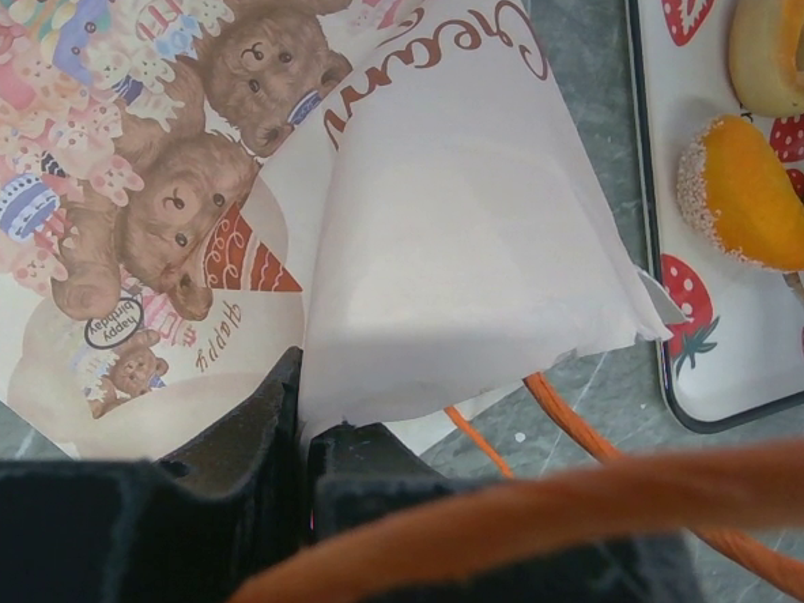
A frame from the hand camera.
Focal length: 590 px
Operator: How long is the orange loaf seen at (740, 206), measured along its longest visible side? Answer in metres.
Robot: 0.097
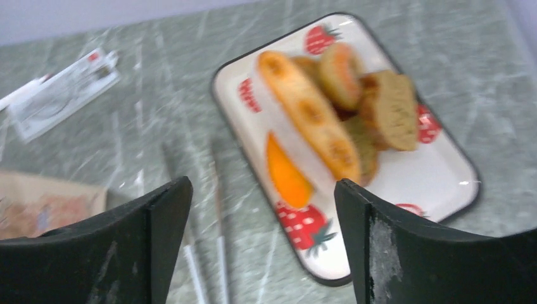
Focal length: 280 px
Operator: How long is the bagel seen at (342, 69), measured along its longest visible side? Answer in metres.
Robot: 0.088
